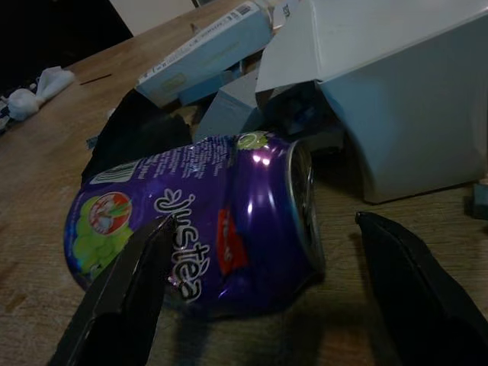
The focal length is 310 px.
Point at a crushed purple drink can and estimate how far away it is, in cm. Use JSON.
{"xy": [238, 194], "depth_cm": 11.0}
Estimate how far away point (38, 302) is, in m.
0.17
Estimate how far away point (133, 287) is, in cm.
7.4
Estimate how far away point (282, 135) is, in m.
0.14
